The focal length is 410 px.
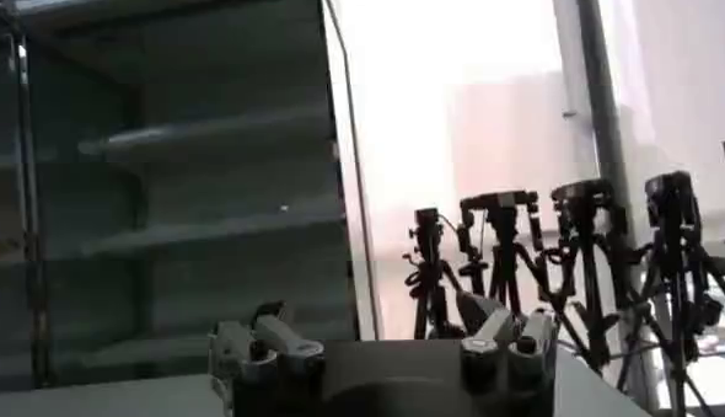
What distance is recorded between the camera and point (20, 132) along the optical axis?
1276mm

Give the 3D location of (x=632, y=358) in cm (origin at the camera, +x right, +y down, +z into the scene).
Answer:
(102.8, 57.1, 150.4)

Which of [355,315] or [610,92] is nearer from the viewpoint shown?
[355,315]

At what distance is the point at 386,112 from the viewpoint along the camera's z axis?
1.814 metres

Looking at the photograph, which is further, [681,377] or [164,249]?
[164,249]

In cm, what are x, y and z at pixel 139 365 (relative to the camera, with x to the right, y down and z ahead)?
(-86.1, 60.7, 155.9)

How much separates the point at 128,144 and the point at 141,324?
717 mm

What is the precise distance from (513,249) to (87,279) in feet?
4.755

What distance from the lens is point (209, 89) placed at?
1.759 meters

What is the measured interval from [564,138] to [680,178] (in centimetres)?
62.1

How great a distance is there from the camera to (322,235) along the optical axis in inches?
63.27

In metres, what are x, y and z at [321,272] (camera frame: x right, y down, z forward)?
(-0.161, 0.251, 1.595)

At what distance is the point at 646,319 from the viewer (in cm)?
128.0

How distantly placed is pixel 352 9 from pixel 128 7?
0.916 m

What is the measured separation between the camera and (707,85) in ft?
5.539

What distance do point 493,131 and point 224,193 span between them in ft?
3.878

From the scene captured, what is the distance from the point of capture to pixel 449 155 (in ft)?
5.860

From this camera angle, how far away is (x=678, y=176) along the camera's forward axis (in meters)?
1.193

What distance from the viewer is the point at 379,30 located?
1.847 metres

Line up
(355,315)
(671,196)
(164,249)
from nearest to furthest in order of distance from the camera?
(355,315) < (671,196) < (164,249)

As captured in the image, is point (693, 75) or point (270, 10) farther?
point (693, 75)

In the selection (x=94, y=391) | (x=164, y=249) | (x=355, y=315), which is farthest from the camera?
(x=164, y=249)

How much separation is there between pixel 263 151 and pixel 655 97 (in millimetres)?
1672
